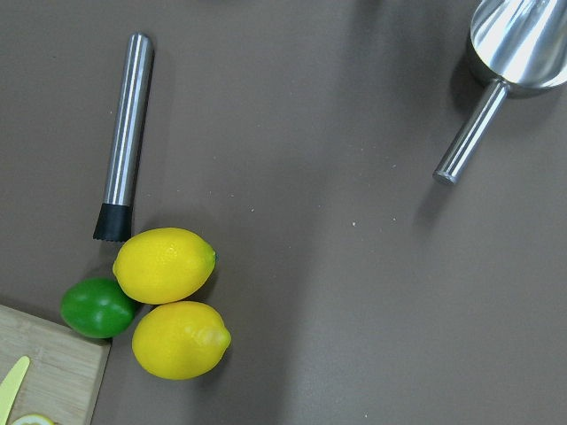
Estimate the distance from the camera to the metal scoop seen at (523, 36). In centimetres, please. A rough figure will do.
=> 35 centimeters
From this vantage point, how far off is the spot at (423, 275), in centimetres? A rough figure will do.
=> 37 centimeters
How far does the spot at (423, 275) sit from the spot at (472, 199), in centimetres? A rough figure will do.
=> 8 centimeters
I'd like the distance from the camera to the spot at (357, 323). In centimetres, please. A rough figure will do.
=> 38 centimeters
